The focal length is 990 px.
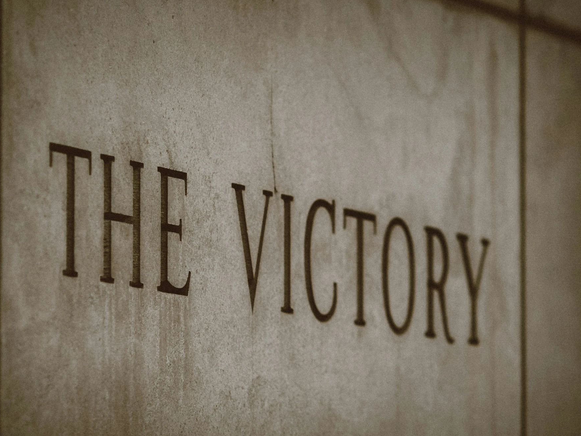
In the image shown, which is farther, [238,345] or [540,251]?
[540,251]

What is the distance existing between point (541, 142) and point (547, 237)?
1.28 ft

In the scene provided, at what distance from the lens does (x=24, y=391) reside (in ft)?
8.49

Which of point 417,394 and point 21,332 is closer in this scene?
point 21,332

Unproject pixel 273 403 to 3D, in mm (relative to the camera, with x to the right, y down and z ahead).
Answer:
(-53, 586, 3118)

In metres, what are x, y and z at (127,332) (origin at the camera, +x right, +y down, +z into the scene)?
(-0.47, 0.33, 2.80)

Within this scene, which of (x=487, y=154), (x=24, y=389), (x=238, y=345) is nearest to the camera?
(x=24, y=389)

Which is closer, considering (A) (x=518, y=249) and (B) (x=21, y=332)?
(B) (x=21, y=332)

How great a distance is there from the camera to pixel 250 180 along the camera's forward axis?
3140 millimetres

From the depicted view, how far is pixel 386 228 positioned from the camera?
3535mm

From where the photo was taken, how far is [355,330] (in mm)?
3381

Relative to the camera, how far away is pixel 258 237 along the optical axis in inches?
124

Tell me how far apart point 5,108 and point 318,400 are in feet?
4.54

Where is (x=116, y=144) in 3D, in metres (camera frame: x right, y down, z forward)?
(-0.50, -0.21, 2.83)

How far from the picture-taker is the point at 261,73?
3.21 m

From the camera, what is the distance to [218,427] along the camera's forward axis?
298 centimetres

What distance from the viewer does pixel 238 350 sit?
120 inches

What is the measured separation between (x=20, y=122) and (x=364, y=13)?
1.41m

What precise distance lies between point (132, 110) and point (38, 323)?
2.24ft

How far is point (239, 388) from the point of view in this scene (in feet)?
9.98

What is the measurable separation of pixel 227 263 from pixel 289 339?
0.34m

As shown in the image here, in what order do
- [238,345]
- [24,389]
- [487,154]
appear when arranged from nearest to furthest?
[24,389], [238,345], [487,154]

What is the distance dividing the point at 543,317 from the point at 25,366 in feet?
7.26
